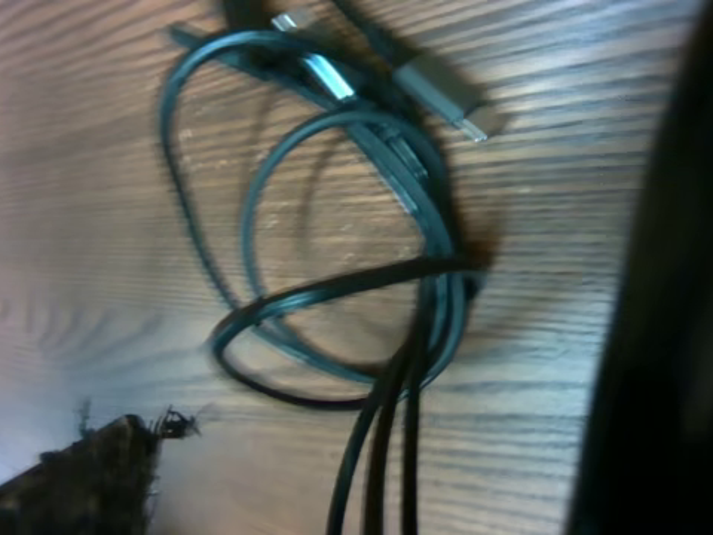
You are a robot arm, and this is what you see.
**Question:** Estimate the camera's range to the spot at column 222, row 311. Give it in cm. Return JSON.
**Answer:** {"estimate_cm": 21.3}

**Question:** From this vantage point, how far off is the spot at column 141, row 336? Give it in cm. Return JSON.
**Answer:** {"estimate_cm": 25.7}

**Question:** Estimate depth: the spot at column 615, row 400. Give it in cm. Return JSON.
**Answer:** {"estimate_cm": 12.8}

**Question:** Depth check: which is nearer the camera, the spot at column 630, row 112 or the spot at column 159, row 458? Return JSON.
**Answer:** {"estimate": "spot at column 630, row 112"}

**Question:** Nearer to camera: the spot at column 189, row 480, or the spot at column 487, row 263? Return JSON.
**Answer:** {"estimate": "spot at column 487, row 263"}

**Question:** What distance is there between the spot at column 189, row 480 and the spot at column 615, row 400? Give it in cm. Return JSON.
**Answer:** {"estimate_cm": 25.3}

